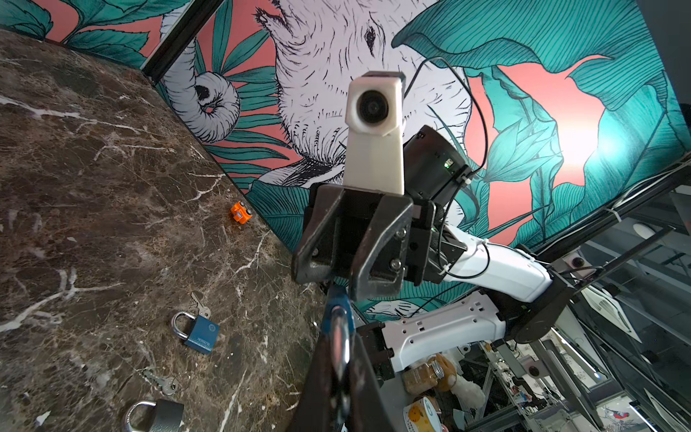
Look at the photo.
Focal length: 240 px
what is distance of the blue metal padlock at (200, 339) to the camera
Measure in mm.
315 millimeters or so.
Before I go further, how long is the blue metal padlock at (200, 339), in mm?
It's about 62 millimeters long.
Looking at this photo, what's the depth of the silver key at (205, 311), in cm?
The depth is 35.8 centimeters.
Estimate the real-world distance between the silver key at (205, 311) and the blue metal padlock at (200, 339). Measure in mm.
I'd say 49 millimeters.
